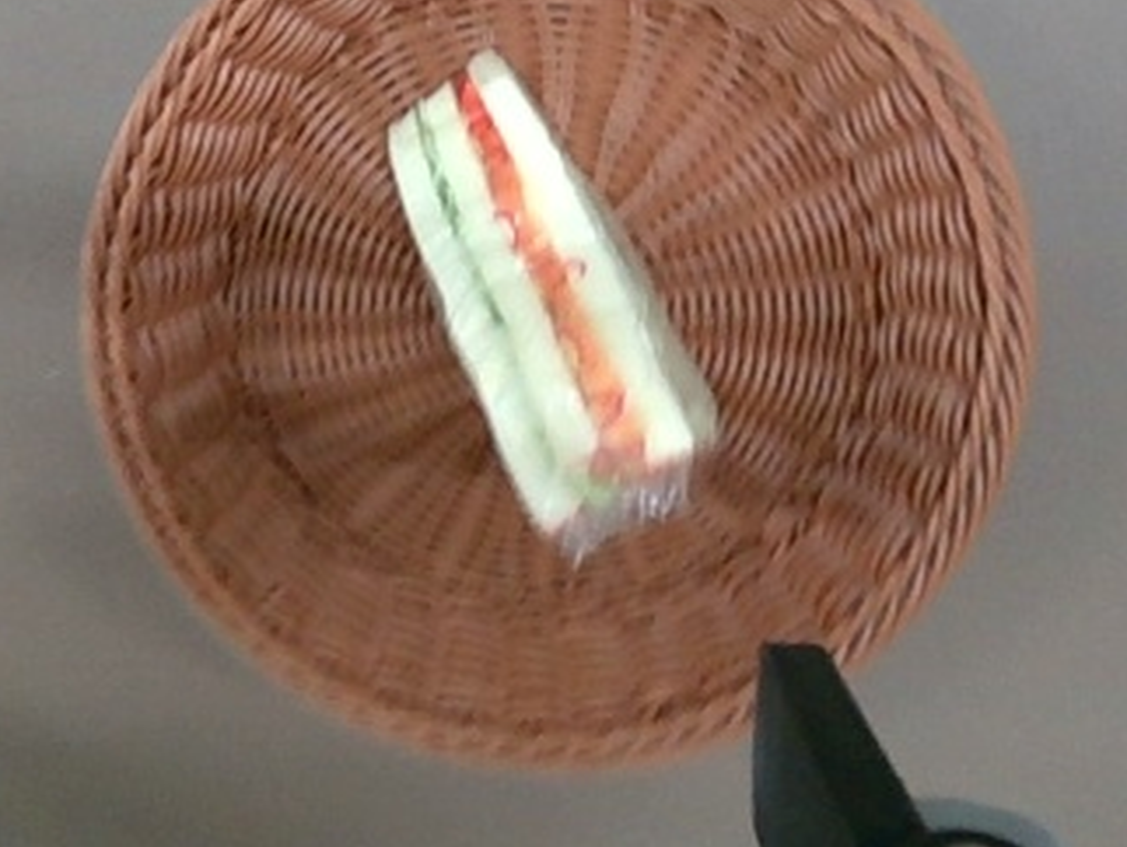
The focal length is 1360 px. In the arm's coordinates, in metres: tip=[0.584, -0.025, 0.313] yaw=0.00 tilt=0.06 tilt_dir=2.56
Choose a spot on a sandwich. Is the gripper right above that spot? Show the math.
Sandwich: pixel (551, 299)
Going straight down, the gripper lands at: (459, 307)
Error right in the picture ≈ 0.025 m
Error up in the picture ≈ 0.004 m
Picture right, in the arm's axes = (cos(yaw), sin(yaw)) = (cos(0.00), sin(0.00)) = (1.000, 0.000)
Picture up, in the arm's axes = (-sin(yaw), cos(yaw)) = (0.000, 1.000)
Move = error right * picture right + error up * picture up = 0.025 * (1.000, 0.000) + 0.004 * (0.000, 1.000) = (0.025, 0.004) m
Goal = tip + move = (0.584, -0.025) + (0.025, 0.004) = (0.609, -0.021) m
Length of the move = sqrt(0.025^2 + 0.004^2) = 0.025 m
Lined up (within 0.02 m)? 0.025 >= 0.02, so no
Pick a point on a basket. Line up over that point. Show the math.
Basket: pixel (215, 421)
Going straight down, the gripper lands at: (459, 307)
Error right in the picture ≈ -0.087 m
Error up in the picture ≈ -0.051 m
Picture right, in the arm's axes = (cos(yaw), sin(yaw)) = (cos(0.00), sin(0.00)) = (1.000, 0.000)
Picture up, in the arm's axes = (-sin(yaw), cos(yaw)) = (0.000, 1.000)
Move = error right * picture right + error up * picture up = -0.087 * (1.000, 0.000) + (-0.051) * (0.000, 1.000) = (-0.087, -0.051) m
Goal = tip + move = (0.584, -0.025) + (-0.087, -0.051) = (0.497, -0.076) m
Length of the move = sqrt((-0.087)^2 + (-0.051)^2) = 0.101 m
Lined up before moving (within 0.02 m)? 0.101 >= 0.02, so no
